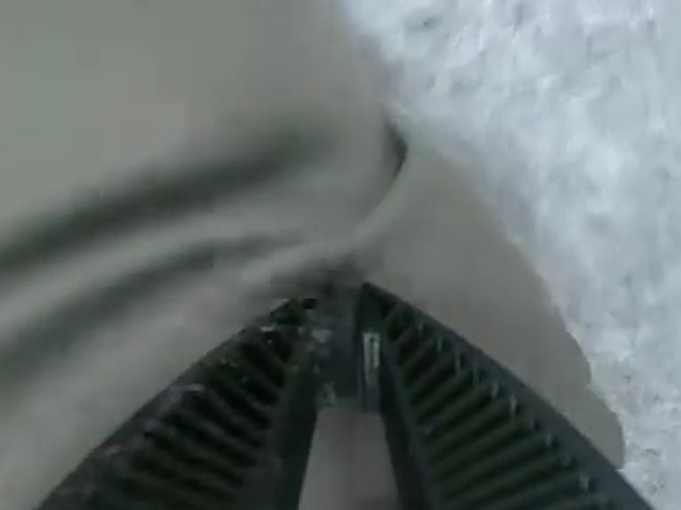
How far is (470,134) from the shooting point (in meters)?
0.15

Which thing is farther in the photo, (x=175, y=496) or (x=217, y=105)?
(x=217, y=105)

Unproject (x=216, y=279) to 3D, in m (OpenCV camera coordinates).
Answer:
(-0.021, 0.004, 0.137)

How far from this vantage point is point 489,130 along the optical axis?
14.9 cm

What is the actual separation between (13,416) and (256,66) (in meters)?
0.07

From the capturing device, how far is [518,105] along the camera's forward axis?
0.15m

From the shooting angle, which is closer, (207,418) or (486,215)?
(207,418)

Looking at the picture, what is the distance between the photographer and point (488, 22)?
0.14 metres

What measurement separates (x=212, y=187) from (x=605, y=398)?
0.10 metres

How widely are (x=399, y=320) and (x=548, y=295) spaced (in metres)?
0.05

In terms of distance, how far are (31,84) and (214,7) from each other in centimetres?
3.1

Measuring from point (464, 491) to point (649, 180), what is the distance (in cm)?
8.9

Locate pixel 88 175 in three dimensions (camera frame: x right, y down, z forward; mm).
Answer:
(-39, -13, 130)

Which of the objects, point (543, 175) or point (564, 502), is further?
point (543, 175)

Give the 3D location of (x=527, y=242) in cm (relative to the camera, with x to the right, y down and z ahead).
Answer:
(3.7, -0.2, 15.8)

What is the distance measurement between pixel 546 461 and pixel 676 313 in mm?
87

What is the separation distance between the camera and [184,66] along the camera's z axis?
0.426 ft

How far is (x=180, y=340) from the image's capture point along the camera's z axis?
0.451 feet

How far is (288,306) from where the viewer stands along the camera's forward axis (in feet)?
0.42

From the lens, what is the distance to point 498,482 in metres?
0.09

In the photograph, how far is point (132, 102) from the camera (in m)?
0.13
